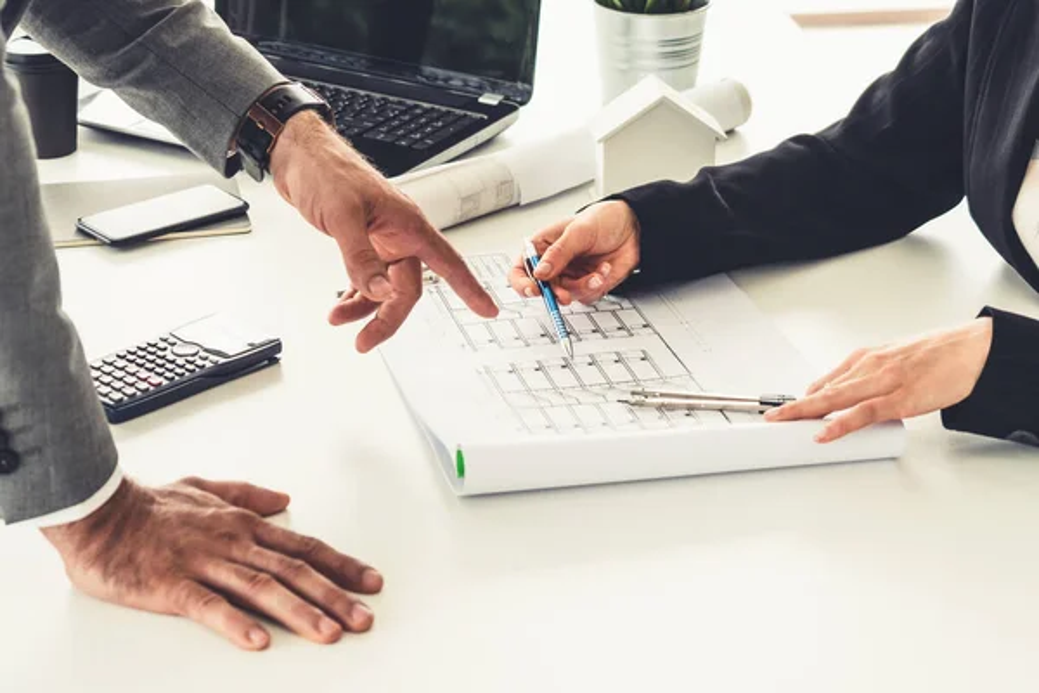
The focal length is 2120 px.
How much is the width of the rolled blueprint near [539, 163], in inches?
My estimate is 1.9 in.
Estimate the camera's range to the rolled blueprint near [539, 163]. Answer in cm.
Estimated at 192.5 cm.
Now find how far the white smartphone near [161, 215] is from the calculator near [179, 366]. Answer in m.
~0.292 m
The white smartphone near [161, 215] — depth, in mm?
Roughly 1858 mm from the viewpoint.
